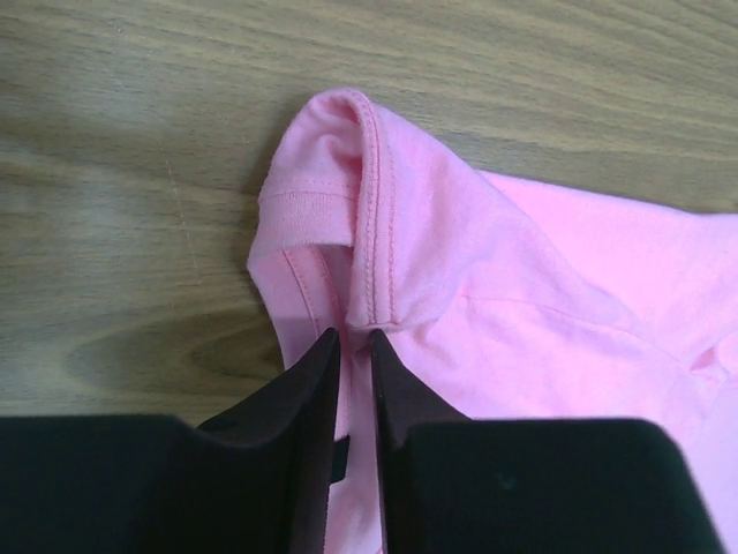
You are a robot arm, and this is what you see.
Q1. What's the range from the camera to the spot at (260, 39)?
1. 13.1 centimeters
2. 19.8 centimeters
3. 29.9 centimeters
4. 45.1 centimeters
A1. 1. 13.1 centimeters

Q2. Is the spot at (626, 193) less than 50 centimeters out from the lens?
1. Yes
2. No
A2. 1. Yes

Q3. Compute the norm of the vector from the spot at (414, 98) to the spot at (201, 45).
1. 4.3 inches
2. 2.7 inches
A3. 2. 2.7 inches

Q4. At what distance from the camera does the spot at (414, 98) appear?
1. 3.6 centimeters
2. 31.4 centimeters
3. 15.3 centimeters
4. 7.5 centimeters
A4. 3. 15.3 centimeters

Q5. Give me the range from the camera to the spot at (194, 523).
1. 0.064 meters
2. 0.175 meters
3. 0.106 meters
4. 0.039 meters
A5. 4. 0.039 meters

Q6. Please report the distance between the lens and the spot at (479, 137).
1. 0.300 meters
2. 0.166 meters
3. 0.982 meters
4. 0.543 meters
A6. 2. 0.166 meters

